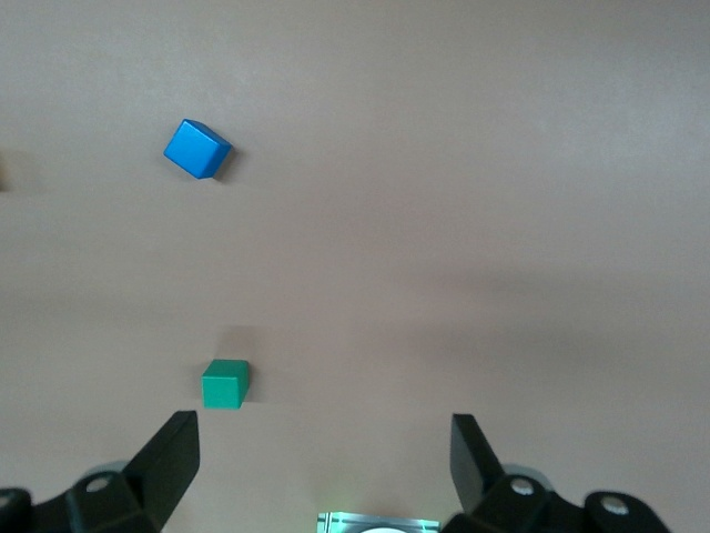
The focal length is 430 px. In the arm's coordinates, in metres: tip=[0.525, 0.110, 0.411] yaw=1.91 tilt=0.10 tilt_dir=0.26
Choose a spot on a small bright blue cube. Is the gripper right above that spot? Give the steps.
Small bright blue cube: at (195, 149)
Spot straight below the gripper: (349, 245)
Gap right in the picture ≈ -0.172 m
Gap up in the picture ≈ 0.122 m
Picture right, in the arm's axes = (cos(yaw), sin(yaw)) = (cos(1.91), sin(1.91)) = (-0.333, 0.943)
Picture up, in the arm's axes = (-sin(yaw), cos(yaw)) = (-0.943, -0.333)
Move = gap right × picture right + gap up × picture up = -0.172 × (-0.333, 0.943) + 0.122 × (-0.943, -0.333) = (-0.058, -0.203) m
Target = tip + move = (0.525, 0.110) + (-0.058, -0.203) = (0.467, -0.093) m
Distance to move = √((-0.058)² + (-0.203)²) = 0.211 m
Lined up (within 0.02 m)? 0.211 ≥ 0.02, so no
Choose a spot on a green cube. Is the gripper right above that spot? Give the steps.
Green cube: at (225, 378)
Spot straight below the gripper: (349, 245)
Gap right in the picture ≈ -0.167 m
Gap up in the picture ≈ -0.171 m
Picture right, in the arm's axes = (cos(yaw), sin(yaw)) = (cos(1.91), sin(1.91)) = (-0.333, 0.943)
Picture up, in the arm's axes = (-sin(yaw), cos(yaw)) = (-0.943, -0.333)
Move = gap right × picture right + gap up × picture up = -0.167 × (-0.333, 0.943) + (-0.171) × (-0.943, -0.333) = (0.217, -0.101) m
Target = tip + move = (0.525, 0.110) + (0.217, -0.101) = (0.742, 0.009) m
Distance to move = √(0.217² + (-0.101)²) = 0.239 m
Lined up (within 0.02 m)? 0.239 ≥ 0.02, so no
